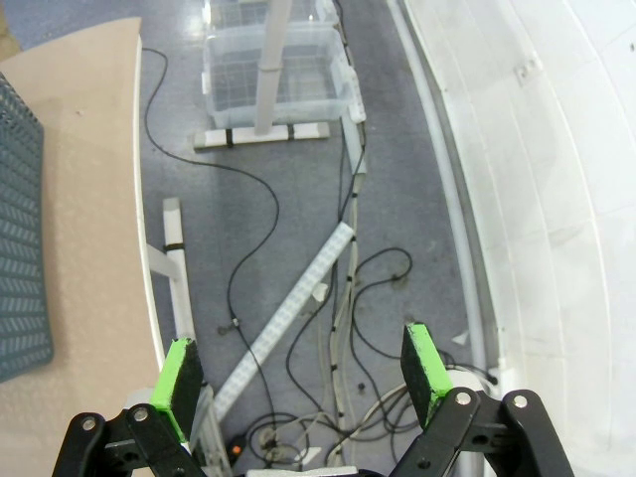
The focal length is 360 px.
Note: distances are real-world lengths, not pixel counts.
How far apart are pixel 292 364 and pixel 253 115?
860 mm

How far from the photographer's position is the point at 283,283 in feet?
3.980

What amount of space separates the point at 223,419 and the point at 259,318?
38.3 centimetres

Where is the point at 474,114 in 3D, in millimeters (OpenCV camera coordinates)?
(589, -503, 1205)

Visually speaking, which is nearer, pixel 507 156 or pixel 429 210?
pixel 507 156

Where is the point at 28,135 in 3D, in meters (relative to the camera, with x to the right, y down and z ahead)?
(-0.305, -0.119, 0.276)

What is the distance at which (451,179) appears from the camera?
136.8cm

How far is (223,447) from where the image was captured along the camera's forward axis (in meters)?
1.036

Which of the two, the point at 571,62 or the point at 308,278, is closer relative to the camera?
the point at 571,62

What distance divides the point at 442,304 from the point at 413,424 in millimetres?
475

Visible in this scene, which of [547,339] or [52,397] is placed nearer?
[52,397]

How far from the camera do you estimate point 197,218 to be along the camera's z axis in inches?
47.11

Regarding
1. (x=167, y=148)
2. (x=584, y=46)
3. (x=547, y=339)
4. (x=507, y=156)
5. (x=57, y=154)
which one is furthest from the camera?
(x=167, y=148)

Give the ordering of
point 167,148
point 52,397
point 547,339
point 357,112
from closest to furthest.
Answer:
1. point 52,397
2. point 547,339
3. point 167,148
4. point 357,112

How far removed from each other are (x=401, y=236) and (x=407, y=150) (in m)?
0.355

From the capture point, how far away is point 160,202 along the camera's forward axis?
1182 millimetres

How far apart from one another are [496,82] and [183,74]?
118.4cm

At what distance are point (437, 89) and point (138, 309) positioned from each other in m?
1.475

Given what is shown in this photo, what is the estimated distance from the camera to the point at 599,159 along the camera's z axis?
28.10 inches

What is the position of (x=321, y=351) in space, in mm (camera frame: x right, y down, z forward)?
(12, 355, 1208)

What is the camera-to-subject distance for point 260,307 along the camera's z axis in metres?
1.189

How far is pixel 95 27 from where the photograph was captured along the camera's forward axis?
0.344 meters

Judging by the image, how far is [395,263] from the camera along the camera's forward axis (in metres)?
1.297
